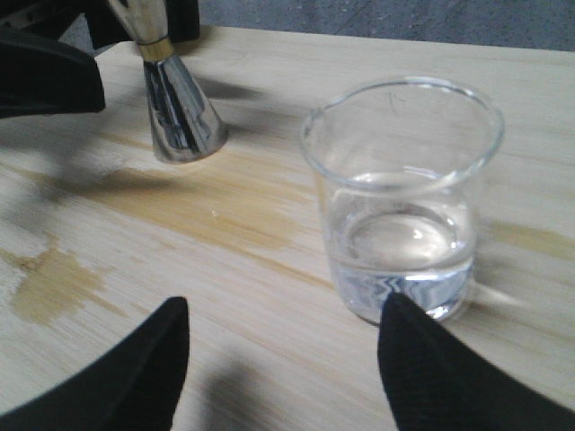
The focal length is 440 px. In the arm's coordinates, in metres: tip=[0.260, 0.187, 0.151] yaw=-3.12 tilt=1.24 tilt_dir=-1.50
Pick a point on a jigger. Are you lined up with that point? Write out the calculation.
Jigger: at (189, 130)
Spot straight below the gripper: (303, 362)
Error right in the picture: about -0.047 m
Error up in the picture: about 0.117 m
Picture right, in the arm's axes = (cos(yaw), sin(yaw)) = (cos(-3.12), sin(-3.12)) = (-1.000, -0.022)
Picture up, in the arm's axes = (-sin(yaw), cos(yaw)) = (0.022, -1.000)
Move = error right * picture right + error up * picture up = -0.047 * (-1.000, -0.022) + 0.117 * (0.022, -1.000) = (0.050, -0.116) m
Target = tip + move = (0.260, 0.187) + (0.050, -0.116) = (0.310, 0.071) m
Length of the move = sqrt(0.050^2 + (-0.116)^2) = 0.126 m
Lined up (within 0.02 m)? 0.126 >= 0.02, so no
